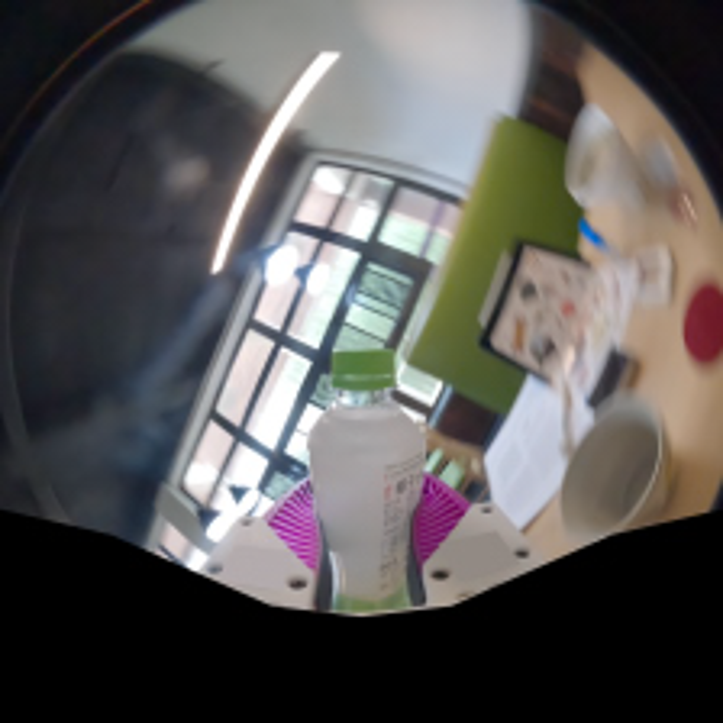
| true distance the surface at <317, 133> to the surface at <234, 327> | 253 cm |
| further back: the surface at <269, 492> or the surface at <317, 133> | the surface at <269, 492> |
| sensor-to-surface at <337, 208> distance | 307 cm |
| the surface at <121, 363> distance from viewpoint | 207 cm |
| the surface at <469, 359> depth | 106 cm |
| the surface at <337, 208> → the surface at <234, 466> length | 357 cm |
